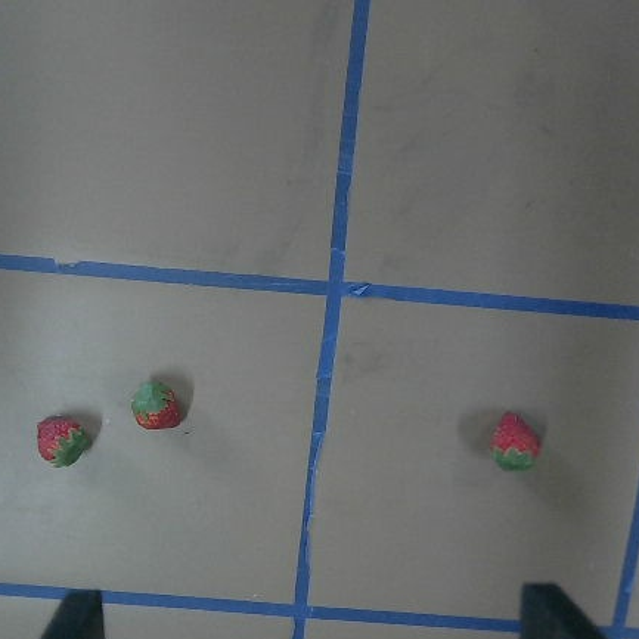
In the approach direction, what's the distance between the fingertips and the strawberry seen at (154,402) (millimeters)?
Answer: 287 mm.
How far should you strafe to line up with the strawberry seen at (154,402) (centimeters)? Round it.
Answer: Around 8 cm to the left.
